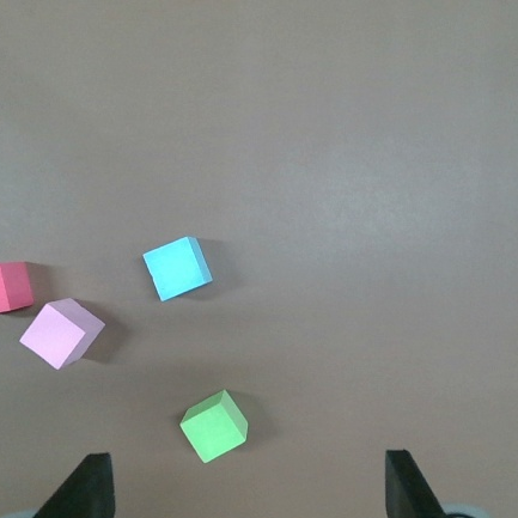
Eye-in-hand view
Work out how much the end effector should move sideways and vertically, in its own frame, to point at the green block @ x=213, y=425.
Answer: Left: 2.7 inches / down: 6.1 inches
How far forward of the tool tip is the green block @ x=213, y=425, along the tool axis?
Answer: Approx. 15.4 inches
